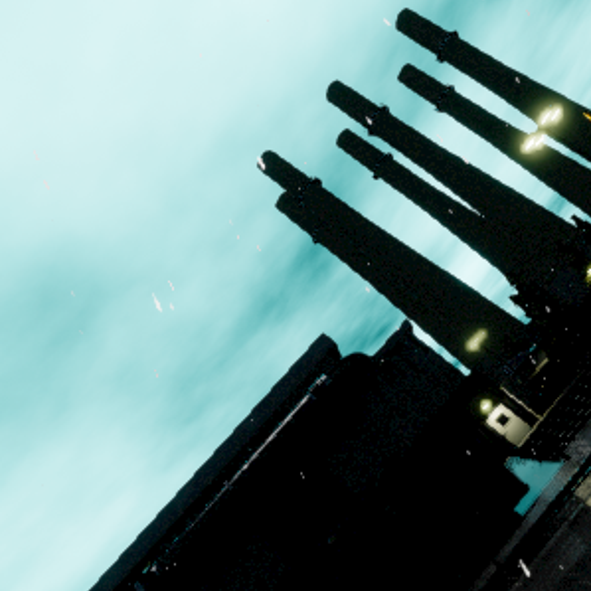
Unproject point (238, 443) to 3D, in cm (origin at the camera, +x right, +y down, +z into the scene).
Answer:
(-223, 610, 2521)

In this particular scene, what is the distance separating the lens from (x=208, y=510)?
2391cm

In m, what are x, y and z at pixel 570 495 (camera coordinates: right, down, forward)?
(8.49, 6.21, 18.39)

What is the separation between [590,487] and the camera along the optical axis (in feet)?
55.0

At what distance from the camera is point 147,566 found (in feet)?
82.8

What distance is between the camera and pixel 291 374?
25.8 meters

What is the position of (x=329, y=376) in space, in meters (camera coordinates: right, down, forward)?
(1.41, 3.36, 24.91)

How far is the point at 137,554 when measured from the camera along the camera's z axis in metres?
24.4

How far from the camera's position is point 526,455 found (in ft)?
89.0

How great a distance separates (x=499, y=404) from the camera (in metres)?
38.0

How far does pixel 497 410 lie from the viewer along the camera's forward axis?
37.9 metres

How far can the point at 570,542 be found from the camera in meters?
13.8
